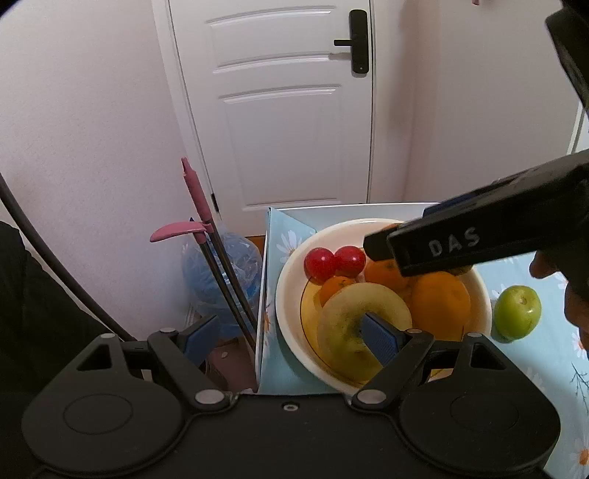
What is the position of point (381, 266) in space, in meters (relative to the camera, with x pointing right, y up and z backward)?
(0.076, -0.009, -0.223)

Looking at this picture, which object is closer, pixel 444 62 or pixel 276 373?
pixel 276 373

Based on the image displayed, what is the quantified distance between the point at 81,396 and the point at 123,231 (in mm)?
774

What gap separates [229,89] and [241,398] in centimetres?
115.4

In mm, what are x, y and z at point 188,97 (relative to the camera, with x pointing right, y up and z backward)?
(-428, 657, -951)

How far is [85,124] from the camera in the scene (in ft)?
1.584

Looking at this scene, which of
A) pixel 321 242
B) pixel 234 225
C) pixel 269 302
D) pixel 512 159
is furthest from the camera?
pixel 234 225

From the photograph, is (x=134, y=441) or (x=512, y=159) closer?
(x=134, y=441)

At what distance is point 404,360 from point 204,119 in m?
1.202

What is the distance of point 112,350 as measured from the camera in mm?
75

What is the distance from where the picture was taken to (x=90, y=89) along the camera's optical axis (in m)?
0.467

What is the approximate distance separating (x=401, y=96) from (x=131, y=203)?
109.2 centimetres

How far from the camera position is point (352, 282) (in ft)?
0.781

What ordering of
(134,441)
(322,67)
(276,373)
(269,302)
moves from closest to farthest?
(134,441), (276,373), (269,302), (322,67)

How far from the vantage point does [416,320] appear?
0.682ft

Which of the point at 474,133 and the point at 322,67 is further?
the point at 322,67

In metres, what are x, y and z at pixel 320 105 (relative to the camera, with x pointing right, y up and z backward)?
(0.121, 0.608, -1.002)

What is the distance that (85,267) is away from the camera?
1.699 ft

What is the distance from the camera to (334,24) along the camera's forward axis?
2.461ft

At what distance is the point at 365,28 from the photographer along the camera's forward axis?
741 mm

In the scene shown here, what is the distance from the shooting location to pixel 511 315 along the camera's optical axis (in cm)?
19.0

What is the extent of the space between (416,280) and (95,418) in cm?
24.0

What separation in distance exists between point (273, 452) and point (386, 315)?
0.140 m
